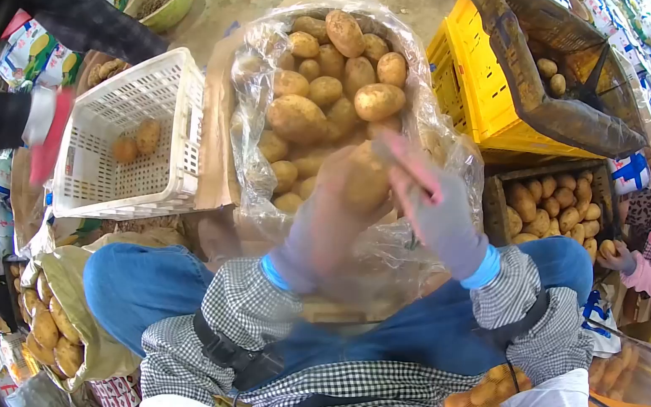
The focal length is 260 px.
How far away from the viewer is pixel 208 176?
50.7cm

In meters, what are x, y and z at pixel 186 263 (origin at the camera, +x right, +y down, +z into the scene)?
(-0.194, 0.082, 0.314)

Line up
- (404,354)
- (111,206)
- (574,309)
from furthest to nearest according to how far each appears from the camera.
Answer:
(111,206), (404,354), (574,309)

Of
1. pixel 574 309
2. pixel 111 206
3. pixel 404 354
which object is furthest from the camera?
pixel 111 206

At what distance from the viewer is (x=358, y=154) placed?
0.898 feet

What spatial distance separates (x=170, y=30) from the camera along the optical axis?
804mm

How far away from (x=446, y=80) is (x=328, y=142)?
422 millimetres

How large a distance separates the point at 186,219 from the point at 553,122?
944mm

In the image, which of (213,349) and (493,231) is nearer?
(213,349)

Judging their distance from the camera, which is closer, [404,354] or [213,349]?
[213,349]

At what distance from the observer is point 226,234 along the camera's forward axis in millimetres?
626

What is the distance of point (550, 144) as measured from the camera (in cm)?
46.4

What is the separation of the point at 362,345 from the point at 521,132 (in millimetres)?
566

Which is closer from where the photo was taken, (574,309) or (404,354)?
(574,309)

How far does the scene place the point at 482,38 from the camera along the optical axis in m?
0.429

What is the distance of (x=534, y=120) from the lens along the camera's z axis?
0.327 m

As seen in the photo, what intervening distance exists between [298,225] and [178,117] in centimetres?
38.8

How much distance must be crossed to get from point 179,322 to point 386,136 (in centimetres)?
32.0

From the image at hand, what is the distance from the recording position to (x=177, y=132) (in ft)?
1.433

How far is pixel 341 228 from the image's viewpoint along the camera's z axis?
0.260 metres

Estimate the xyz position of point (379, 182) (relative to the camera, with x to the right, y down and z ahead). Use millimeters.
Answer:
(57, -22, 272)

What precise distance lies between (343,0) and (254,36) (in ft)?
0.680

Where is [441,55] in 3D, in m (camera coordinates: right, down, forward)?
(0.342, -0.455, 0.634)
